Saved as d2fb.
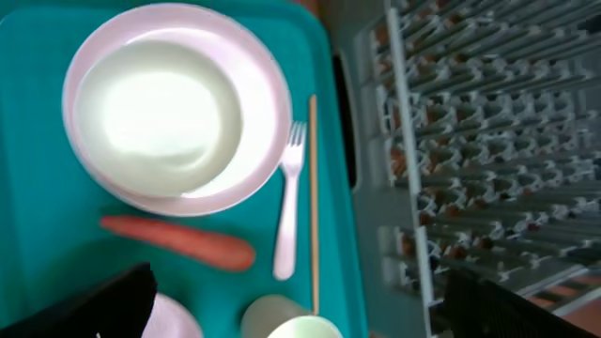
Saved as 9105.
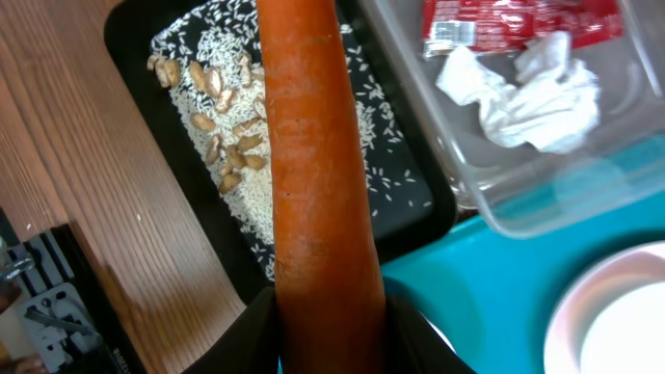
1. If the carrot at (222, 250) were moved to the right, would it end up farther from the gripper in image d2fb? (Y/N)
N
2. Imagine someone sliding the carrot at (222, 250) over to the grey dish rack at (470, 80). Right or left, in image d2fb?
right
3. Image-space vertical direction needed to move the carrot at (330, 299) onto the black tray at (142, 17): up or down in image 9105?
up
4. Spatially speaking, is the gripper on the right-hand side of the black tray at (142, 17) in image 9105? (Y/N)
Y
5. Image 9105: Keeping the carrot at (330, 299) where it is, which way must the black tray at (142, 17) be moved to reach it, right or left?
right
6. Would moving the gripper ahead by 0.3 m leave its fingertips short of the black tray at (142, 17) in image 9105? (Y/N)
N
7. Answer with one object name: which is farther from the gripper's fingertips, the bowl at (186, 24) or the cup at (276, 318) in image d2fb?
bowl
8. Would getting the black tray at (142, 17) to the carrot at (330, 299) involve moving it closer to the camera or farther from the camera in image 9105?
closer
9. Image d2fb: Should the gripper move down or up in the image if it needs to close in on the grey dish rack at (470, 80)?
up
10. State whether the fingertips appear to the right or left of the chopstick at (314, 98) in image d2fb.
left
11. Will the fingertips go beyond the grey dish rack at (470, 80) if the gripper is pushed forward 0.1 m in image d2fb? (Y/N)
N
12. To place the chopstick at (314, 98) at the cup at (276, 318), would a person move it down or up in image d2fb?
down
